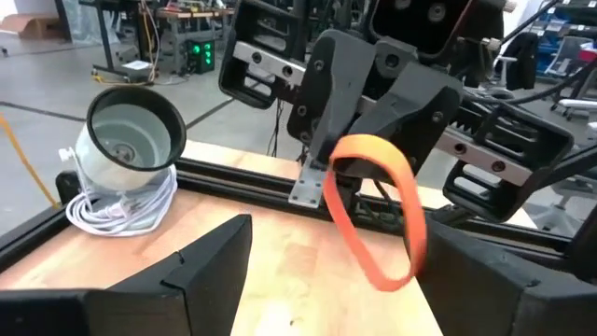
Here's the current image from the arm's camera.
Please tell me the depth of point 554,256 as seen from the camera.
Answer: roughly 17 in
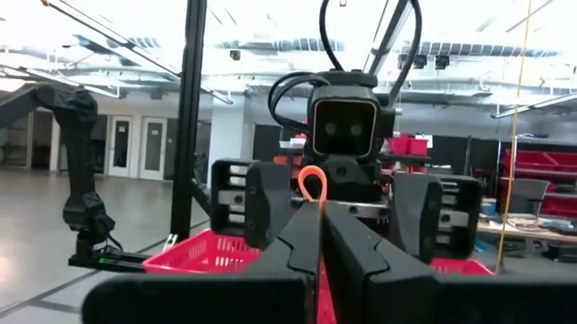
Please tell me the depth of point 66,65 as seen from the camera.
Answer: roughly 182 in
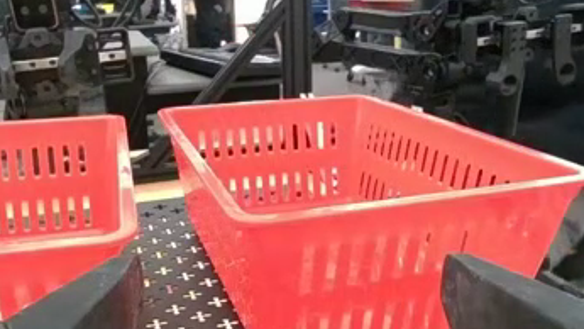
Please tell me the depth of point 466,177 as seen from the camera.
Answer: roughly 9 in
